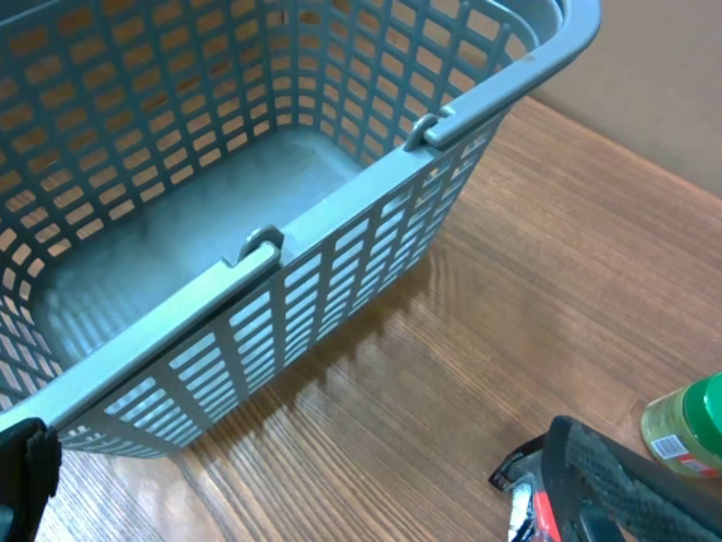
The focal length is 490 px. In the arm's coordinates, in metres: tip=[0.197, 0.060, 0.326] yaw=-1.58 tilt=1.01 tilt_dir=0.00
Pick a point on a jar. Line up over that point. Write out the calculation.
Jar: at (709, 423)
Going straight down, the gripper lands at: (301, 539)
Gap right in the image ≈ 0.292 m
Gap up in the image ≈ 0.070 m
Image right, in the arm's axes = (cos(yaw), sin(yaw)) = (cos(-1.58), sin(-1.58)) = (-0.009, -1.000)
Image up, in the arm's axes = (-sin(yaw), cos(yaw)) = (1.000, -0.009)
Move = gap right × image right + gap up × image up = 0.292 × (-0.009, -1.000) + 0.070 × (1.000, -0.009) = (0.067, -0.293) m
Goal = tip + move = (0.197, 0.060) + (0.067, -0.293) = (0.264, -0.233) m
Distance to move = √(0.067² + (-0.293)²) = 0.301 m
Lined up already (within 0.02 m)? 0.301 ≥ 0.02, so no
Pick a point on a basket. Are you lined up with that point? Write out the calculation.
Basket: at (140, 181)
Going straight down, the gripper lands at: (301, 539)
Gap right in the image ≈ -0.162 m
Gap up in the image ≈ 0.311 m
Image right, in the arm's axes = (cos(yaw), sin(yaw)) = (cos(-1.58), sin(-1.58)) = (-0.009, -1.000)
Image up, in the arm's axes = (-sin(yaw), cos(yaw)) = (1.000, -0.009)
Move = gap right × image right + gap up × image up = -0.162 × (-0.009, -1.000) + 0.311 × (1.000, -0.009) = (0.312, 0.159) m
Goal = tip + move = (0.197, 0.060) + (0.312, 0.159) = (0.509, 0.219) m
Distance to move = √(0.312² + 0.159²) = 0.350 m
Lined up (within 0.02 m)? 0.350 ≥ 0.02, so no
